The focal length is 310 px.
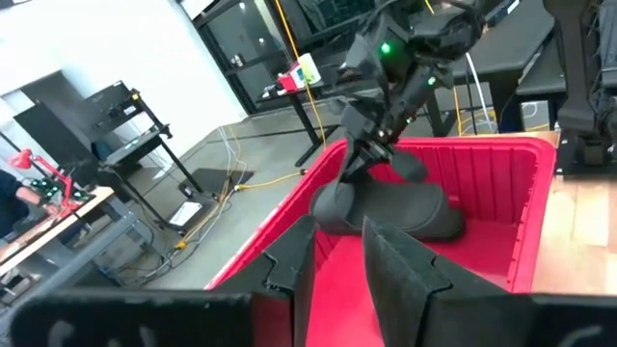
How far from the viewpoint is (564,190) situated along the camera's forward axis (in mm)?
656

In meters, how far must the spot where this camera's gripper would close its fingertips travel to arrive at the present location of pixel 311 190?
0.59

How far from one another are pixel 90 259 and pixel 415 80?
3.01 meters

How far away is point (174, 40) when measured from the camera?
16.190ft

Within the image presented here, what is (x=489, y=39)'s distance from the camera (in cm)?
112.7

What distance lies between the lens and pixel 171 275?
271.4 centimetres

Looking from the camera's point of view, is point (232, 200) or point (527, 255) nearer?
point (527, 255)

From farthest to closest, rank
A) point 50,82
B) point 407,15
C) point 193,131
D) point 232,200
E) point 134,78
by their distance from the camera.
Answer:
point 193,131 > point 134,78 > point 50,82 > point 232,200 > point 407,15

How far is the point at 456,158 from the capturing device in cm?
61.2

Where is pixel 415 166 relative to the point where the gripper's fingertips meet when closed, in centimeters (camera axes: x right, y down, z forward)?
(13.2, -3.3, 31.2)

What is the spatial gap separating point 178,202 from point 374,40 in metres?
3.61

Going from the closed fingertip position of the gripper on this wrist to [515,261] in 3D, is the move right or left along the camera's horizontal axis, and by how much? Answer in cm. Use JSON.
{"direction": "right", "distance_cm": 23.5}

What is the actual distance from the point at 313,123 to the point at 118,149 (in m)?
2.29

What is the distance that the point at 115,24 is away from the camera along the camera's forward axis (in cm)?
429.6

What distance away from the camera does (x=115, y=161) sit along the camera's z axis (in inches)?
112.43

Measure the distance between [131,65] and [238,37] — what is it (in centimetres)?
171.8

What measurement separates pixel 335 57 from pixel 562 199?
2520 millimetres

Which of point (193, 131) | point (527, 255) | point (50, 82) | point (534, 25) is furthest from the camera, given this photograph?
point (193, 131)

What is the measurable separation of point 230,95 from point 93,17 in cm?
227.0

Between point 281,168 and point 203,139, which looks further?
point 203,139

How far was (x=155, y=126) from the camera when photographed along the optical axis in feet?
9.78

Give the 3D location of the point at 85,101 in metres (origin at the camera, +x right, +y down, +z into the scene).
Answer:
(-1.970, -0.651, 2.689)

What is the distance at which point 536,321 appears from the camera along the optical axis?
0.04 metres

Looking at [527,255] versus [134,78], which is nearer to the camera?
[527,255]

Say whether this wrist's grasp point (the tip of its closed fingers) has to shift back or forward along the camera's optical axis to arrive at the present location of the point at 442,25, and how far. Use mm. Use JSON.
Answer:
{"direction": "forward", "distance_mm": 298}

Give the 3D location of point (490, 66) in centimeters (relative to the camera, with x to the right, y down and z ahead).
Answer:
(55.6, -34.0, 96.0)

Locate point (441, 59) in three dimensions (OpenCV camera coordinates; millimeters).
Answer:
(177, -159, 422)
